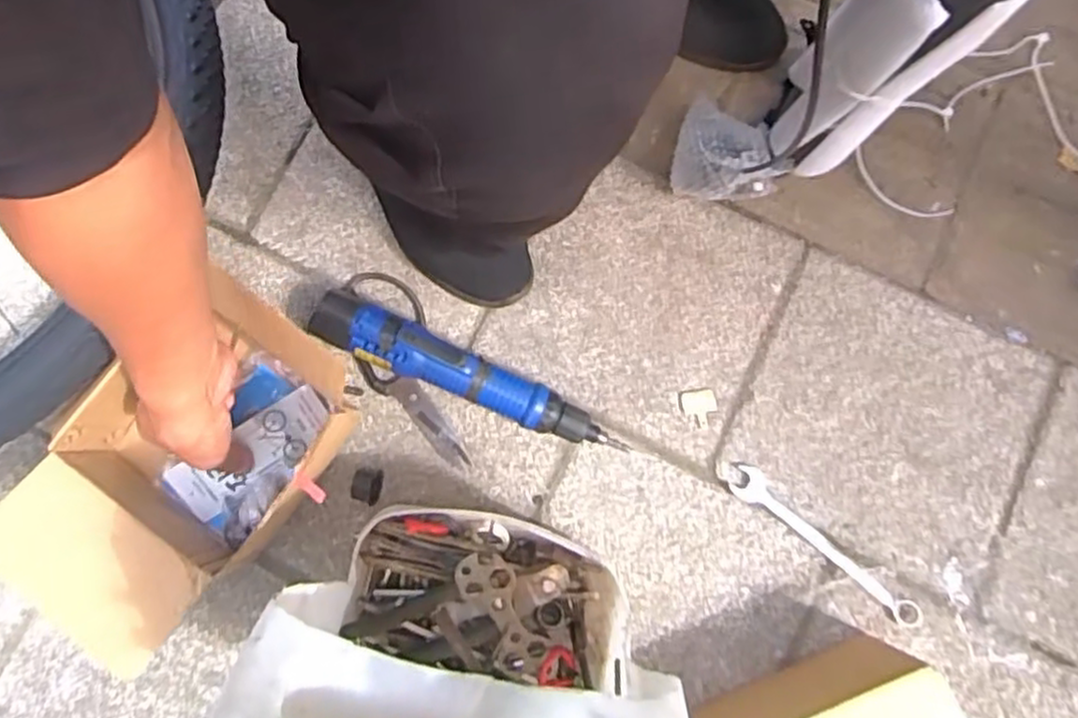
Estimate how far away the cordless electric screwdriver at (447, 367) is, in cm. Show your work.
Opposite edges: (315, 301), (625, 450)
Physical span parallel to the image plane ~ 31.5 cm
Apparent span = sqrt((625 - 315)**2 + (450 - 301)**2) = 344 px
Focal length ~ 720 px
Depth = focal length * physical span / apparent span = 720 * 31.5 / 344 = 65.9 cm
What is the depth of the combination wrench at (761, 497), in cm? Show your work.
Opposite edges: (722, 464), (922, 621)
Physical span parallel to the image plane ~ 22.7 cm
Apparent span = sqrt((922 - 722)**2 + (621 - 464)**2) = 254 px
Depth = focal length * physical span / apparent span = 720 * 22.7 / 254 = 64.3 cm
